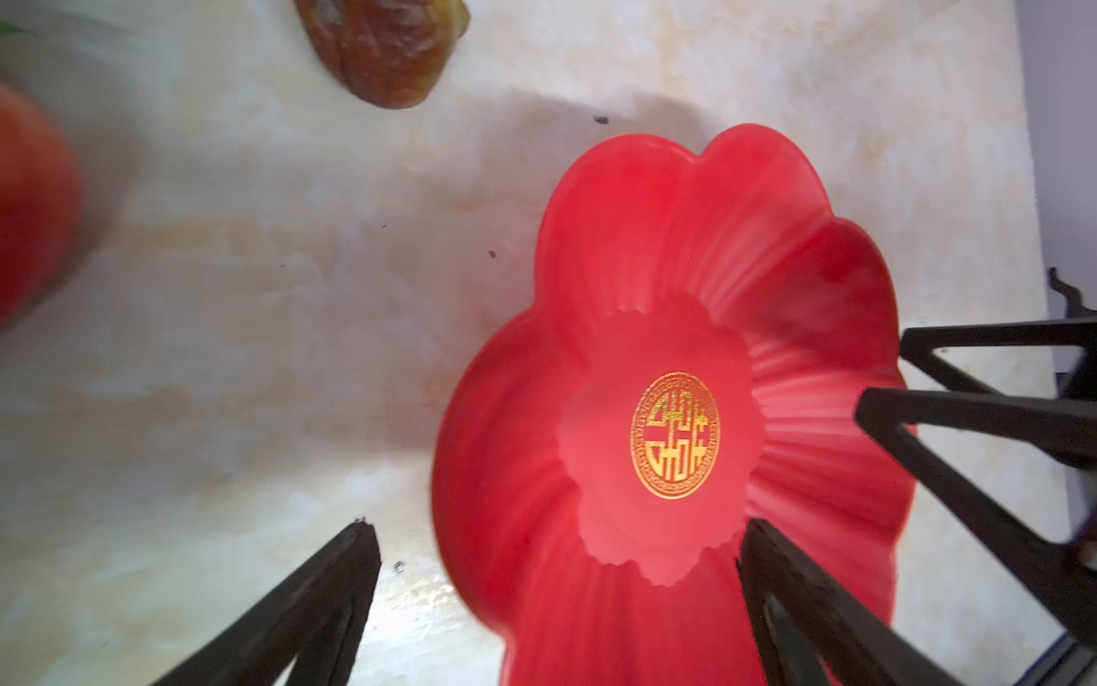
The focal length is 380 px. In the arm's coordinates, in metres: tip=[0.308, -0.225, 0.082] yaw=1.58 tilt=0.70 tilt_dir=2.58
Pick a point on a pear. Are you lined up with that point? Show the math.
Pear: pixel (383, 44)
Spot straight below the gripper: (483, 476)
Gap right in the picture ≈ -0.044 m
Gap up in the picture ≈ 0.135 m
Picture right, in the arm's axes = (cos(yaw), sin(yaw)) = (cos(1.58), sin(1.58)) = (-0.009, 1.000)
Picture up, in the arm's axes = (-sin(yaw), cos(yaw)) = (-1.000, -0.009)
Move = gap right * picture right + gap up * picture up = -0.044 * (-0.009, 1.000) + 0.135 * (-1.000, -0.009) = (-0.135, -0.045) m
Goal = tip + move = (0.308, -0.225) + (-0.135, -0.045) = (0.173, -0.270) m
Distance to move = sqrt((-0.135)^2 + (-0.045)^2) = 0.142 m
Lined up (within 0.02 m)? 0.142 >= 0.02, so no
